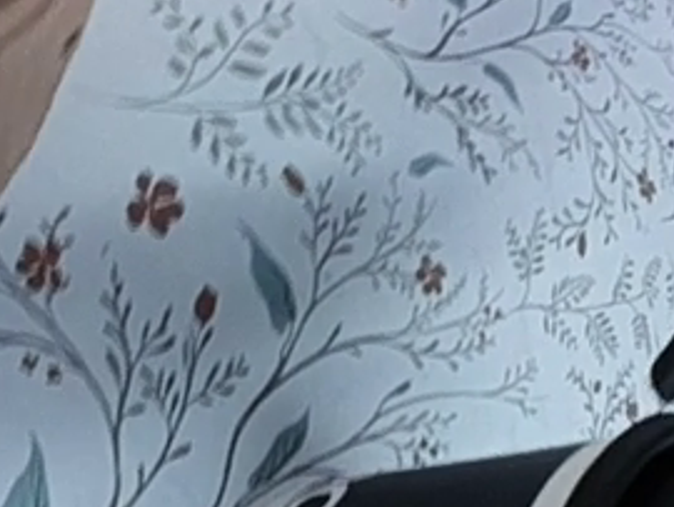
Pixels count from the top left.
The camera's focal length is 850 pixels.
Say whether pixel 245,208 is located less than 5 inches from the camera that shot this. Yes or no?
no
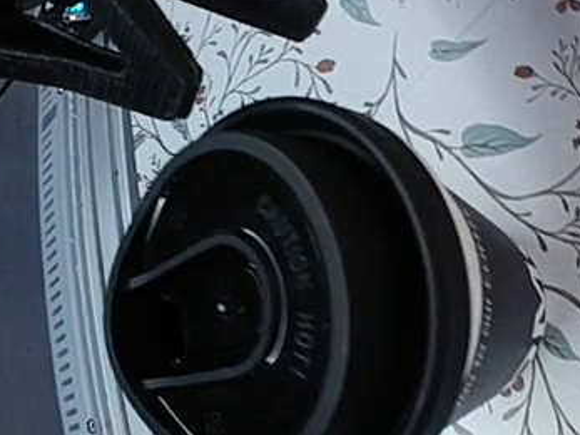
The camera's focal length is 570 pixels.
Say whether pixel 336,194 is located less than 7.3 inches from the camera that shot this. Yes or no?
yes
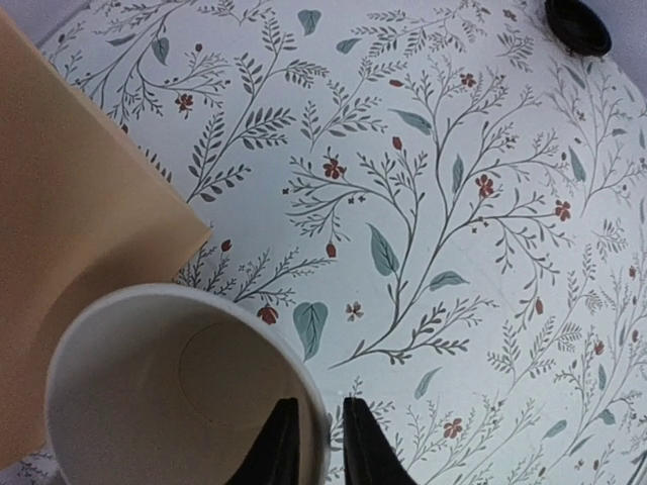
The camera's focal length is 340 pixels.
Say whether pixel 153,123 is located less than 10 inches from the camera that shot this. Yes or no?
yes
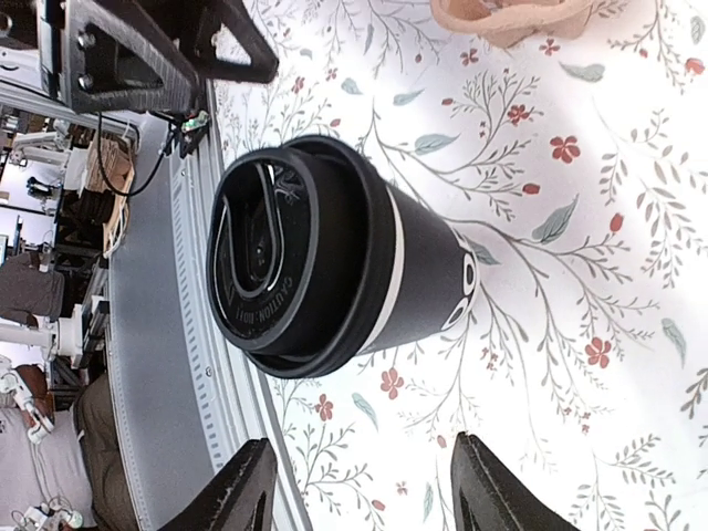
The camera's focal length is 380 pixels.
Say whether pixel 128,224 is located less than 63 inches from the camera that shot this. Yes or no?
yes
